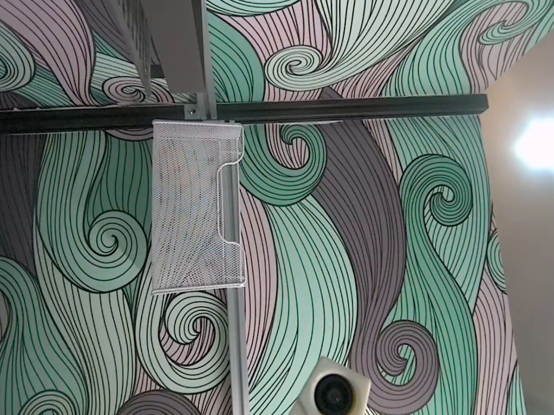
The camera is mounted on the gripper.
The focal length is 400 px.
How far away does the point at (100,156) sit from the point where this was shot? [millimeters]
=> 744mm.
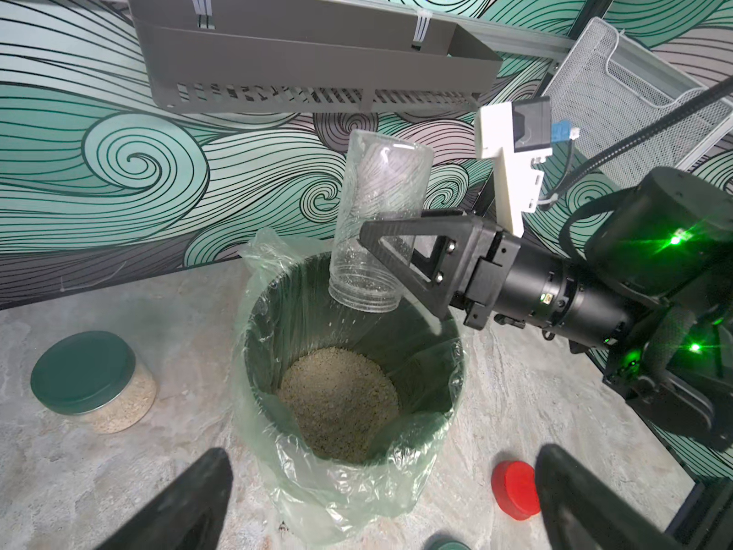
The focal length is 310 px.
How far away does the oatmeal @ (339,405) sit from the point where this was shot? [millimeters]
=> 432mm.
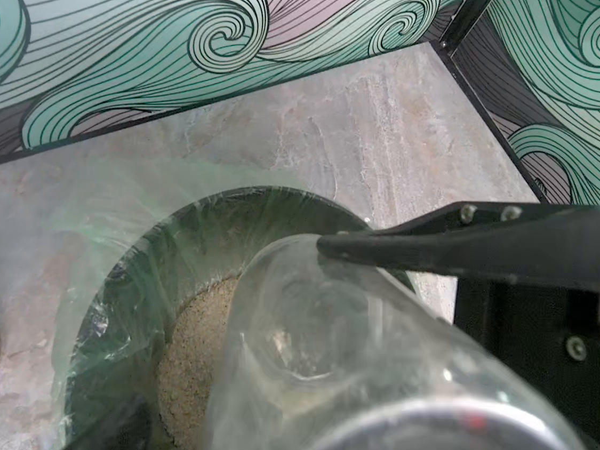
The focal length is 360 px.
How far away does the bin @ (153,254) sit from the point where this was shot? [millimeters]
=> 223mm.
